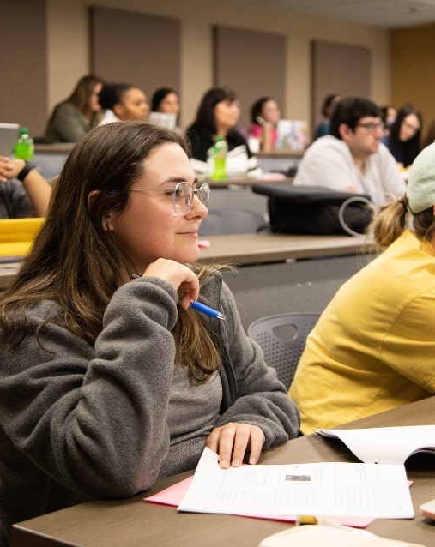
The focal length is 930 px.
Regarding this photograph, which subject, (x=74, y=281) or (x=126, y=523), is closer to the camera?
(x=126, y=523)

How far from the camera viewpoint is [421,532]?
3.58 ft

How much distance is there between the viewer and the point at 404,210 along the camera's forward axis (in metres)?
2.10

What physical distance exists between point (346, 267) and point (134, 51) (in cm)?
743

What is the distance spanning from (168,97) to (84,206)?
7075 mm

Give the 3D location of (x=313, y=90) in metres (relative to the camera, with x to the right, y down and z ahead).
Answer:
(1.33, -2.54, 12.80)

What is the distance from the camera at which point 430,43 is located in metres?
13.8

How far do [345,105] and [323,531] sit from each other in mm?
4329

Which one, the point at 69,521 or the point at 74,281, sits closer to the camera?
the point at 69,521

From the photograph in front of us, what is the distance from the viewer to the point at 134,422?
126 centimetres

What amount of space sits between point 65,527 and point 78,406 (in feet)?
0.60

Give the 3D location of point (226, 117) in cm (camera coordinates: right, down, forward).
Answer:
(7, -116, 684)

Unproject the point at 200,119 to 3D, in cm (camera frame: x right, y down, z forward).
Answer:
(-13, -114, 689)

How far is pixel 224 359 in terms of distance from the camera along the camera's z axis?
5.40ft

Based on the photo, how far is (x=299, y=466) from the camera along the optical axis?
4.38 ft

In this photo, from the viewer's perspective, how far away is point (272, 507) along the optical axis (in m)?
1.16

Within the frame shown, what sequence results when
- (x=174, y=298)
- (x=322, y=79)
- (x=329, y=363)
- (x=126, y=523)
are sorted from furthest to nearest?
(x=322, y=79), (x=329, y=363), (x=174, y=298), (x=126, y=523)

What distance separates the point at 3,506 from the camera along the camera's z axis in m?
1.44

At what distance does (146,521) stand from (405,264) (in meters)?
0.91

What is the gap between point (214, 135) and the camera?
6868mm

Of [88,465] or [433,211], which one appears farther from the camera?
[433,211]

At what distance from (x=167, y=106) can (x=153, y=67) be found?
8.25 feet

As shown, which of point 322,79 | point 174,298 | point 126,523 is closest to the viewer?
point 126,523
